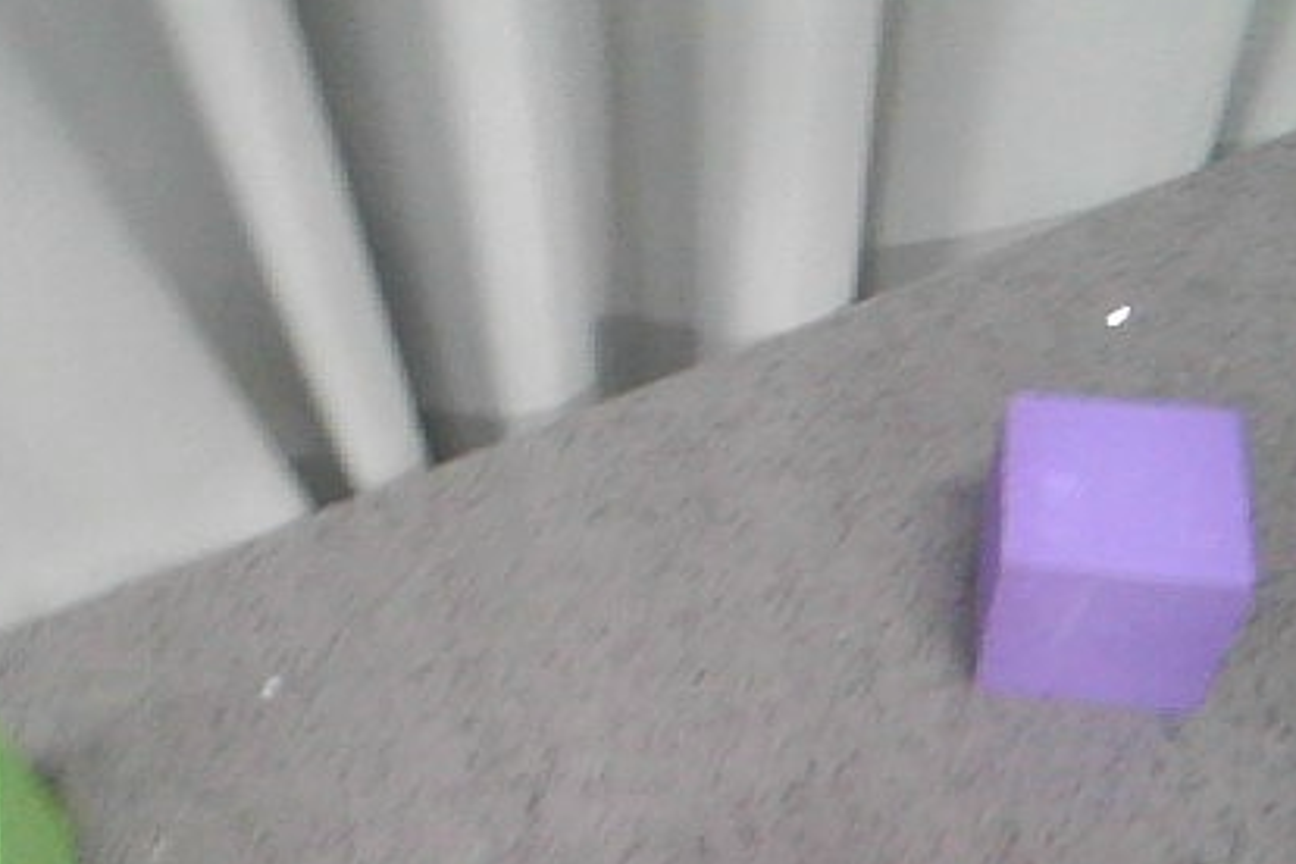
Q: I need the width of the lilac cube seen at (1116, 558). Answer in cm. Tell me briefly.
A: The width across the lilac cube seen at (1116, 558) works out to 6.3cm.
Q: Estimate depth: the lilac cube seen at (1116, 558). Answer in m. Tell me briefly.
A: The depth of the lilac cube seen at (1116, 558) is 0.378m.
